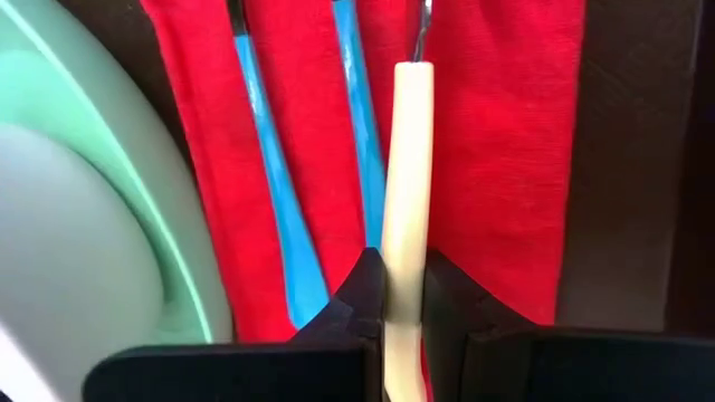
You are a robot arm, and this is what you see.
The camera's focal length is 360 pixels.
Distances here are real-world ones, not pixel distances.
The distance of pixel (x=591, y=239) from pixel (x=457, y=329) is about 5.8 centimetres.
The cream-handled utensil at (x=407, y=168) lies at roughly 9.1 centimetres from the camera.
In the real scene, the cream-handled utensil at (x=407, y=168) and pixel (x=556, y=229) are separated by 4.6 centimetres, point to point.
Behind pixel (x=556, y=229), at a greater camera distance, sits pixel (x=272, y=219), by 2.8 centimetres.
From the viewpoint of this photo, pixel (x=667, y=183) is 8.4 centimetres away.
The estimated depth of pixel (x=591, y=239) from the camera is 9.7 centimetres.
From where the picture was taken, pixel (x=456, y=25) is about 8.6 centimetres away.
